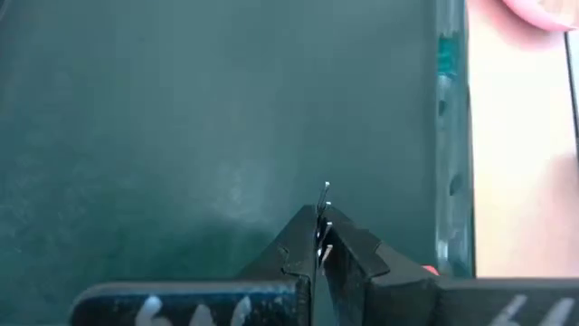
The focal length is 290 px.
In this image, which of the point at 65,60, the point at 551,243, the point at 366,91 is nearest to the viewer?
the point at 65,60

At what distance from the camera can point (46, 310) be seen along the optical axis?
0.14m

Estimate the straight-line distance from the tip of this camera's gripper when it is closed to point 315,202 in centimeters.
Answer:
9.1

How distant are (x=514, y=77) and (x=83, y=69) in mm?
426

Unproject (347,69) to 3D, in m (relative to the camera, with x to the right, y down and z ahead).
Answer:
(0.044, -0.077, 0.232)

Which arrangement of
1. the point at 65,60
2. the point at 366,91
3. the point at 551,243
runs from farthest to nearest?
the point at 551,243 → the point at 366,91 → the point at 65,60

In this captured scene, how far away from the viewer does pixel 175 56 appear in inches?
7.23

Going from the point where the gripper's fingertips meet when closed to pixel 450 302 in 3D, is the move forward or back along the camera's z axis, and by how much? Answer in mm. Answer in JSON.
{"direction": "back", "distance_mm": 74}

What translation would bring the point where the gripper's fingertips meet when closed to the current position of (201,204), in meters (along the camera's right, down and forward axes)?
(-0.064, 0.003, 0.064)

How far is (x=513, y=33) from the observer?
36.2cm

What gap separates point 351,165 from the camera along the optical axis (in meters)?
0.22

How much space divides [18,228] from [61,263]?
2.5 centimetres

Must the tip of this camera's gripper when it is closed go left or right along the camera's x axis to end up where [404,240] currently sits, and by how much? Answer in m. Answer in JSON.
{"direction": "right", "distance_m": 0.076}

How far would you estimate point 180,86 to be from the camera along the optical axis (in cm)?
18.1

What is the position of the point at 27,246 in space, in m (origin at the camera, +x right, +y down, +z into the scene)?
(-0.127, 0.039, 0.139)

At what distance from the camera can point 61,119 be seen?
0.15m

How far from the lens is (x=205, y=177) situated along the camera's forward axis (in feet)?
0.58

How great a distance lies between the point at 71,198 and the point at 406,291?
0.17m

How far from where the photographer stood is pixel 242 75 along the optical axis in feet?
0.65

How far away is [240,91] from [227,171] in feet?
0.18

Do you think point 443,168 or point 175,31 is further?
point 443,168

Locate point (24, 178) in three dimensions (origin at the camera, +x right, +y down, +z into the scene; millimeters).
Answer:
(-133, 6, 144)

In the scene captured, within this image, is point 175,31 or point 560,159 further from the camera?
point 560,159

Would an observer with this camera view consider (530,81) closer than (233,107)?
No

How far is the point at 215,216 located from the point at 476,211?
24.5cm

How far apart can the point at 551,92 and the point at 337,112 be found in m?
0.34

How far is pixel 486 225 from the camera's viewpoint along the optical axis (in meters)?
0.28
